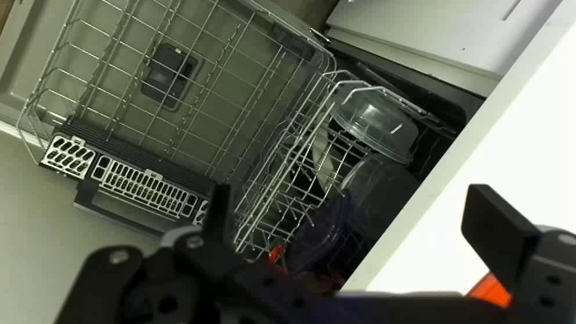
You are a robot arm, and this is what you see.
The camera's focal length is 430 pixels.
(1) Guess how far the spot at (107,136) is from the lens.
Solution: 103.6 centimeters
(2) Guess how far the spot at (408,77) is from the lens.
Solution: 79.7 centimeters
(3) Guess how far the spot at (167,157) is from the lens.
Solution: 117.5 centimeters
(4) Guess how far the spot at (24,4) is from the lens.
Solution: 95.4 centimeters
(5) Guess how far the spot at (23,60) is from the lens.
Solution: 101.0 centimeters
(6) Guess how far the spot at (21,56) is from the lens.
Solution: 100.4 centimeters
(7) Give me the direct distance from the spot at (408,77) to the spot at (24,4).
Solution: 86.1 centimeters
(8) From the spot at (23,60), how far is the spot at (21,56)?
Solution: 1.2 centimeters
